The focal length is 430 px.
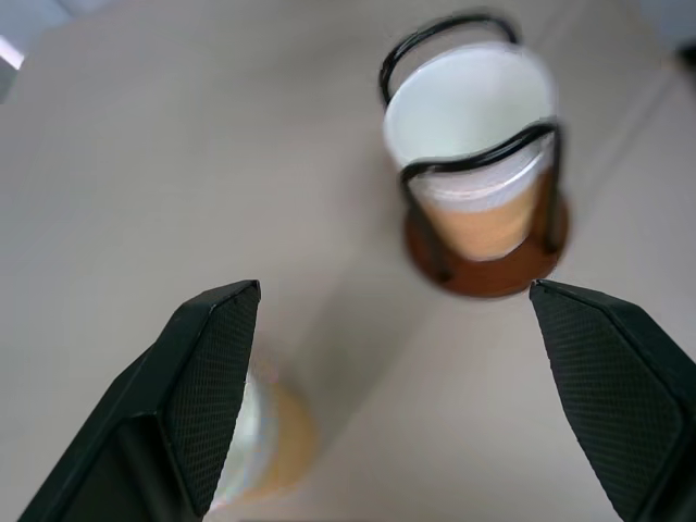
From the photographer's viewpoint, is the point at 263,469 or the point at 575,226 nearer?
the point at 263,469

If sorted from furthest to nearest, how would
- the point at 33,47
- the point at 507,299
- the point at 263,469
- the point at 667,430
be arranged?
the point at 33,47
the point at 507,299
the point at 263,469
the point at 667,430

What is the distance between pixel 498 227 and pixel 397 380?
0.111 meters

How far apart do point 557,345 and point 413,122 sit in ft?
0.471

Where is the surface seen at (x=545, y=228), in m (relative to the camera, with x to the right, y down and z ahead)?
(0.114, -0.020, 0.248)

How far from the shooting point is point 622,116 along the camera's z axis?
0.281 metres

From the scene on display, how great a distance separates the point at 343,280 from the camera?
308 mm

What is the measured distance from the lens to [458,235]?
23.5 cm

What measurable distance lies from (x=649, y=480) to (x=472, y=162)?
0.425 feet

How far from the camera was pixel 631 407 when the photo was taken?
6.7 cm

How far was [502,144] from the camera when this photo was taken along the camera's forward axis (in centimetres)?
16.8

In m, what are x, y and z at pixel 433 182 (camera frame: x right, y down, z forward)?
(0.037, -0.036, 0.189)

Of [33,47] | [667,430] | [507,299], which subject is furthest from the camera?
[33,47]

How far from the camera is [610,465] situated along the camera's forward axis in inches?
2.87

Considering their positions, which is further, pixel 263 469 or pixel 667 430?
pixel 263 469

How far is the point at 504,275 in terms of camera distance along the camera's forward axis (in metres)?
0.261

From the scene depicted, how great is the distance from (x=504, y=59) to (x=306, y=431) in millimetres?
229

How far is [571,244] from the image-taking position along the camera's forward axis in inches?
10.23

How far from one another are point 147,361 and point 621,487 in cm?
7.9

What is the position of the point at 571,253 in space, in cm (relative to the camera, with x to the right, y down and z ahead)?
(13.4, -0.5, 25.8)

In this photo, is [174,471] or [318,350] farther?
[318,350]

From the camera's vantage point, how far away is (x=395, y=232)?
30.9 centimetres

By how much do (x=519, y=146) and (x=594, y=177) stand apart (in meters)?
0.139
